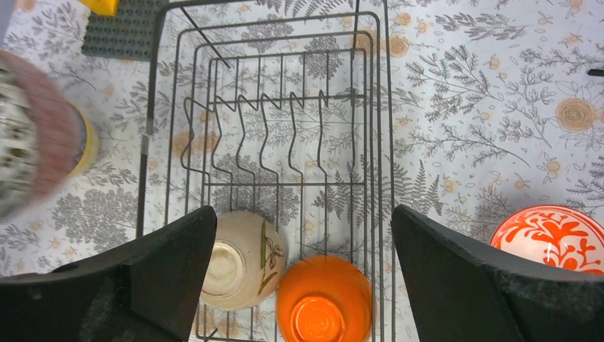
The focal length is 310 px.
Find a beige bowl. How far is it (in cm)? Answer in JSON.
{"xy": [246, 268], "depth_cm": 31.5}
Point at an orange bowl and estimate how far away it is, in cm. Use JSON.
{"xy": [323, 291], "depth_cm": 31.0}
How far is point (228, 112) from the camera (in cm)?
43.2
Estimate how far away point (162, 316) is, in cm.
9.4
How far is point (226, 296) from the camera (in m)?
0.31
